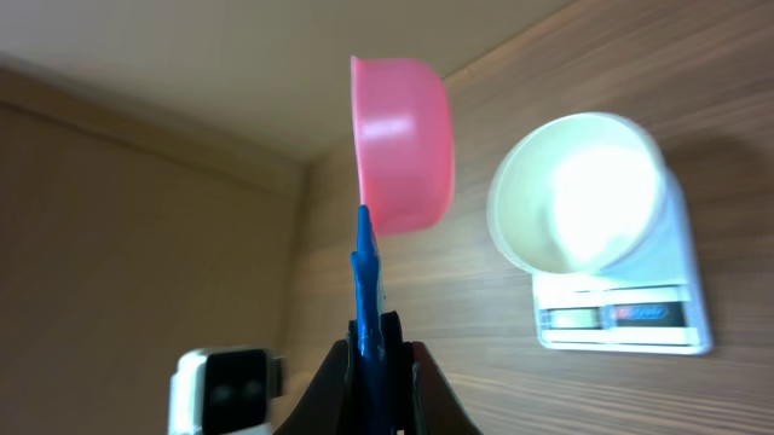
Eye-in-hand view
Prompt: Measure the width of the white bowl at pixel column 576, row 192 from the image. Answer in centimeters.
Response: Probably around 17.0 centimeters.

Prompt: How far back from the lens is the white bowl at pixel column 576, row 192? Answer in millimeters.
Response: Estimated at 446 millimeters.

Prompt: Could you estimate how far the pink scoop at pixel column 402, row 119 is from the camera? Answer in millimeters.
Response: Roughly 128 millimeters from the viewpoint.

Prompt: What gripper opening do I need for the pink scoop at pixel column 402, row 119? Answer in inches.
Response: My estimate is 1.3 inches.

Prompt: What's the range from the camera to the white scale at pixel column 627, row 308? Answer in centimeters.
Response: The camera is 39.1 centimeters from the white scale at pixel column 627, row 308.

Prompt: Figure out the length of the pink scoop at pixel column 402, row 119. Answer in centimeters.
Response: It's about 6.0 centimeters long.

